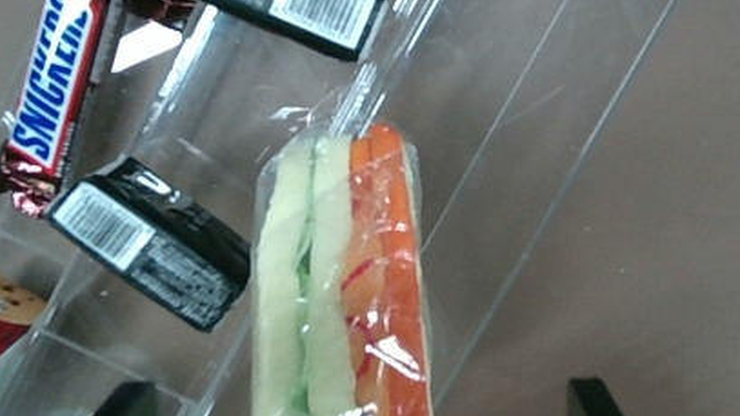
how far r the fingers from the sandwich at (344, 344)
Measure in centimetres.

3.9 cm

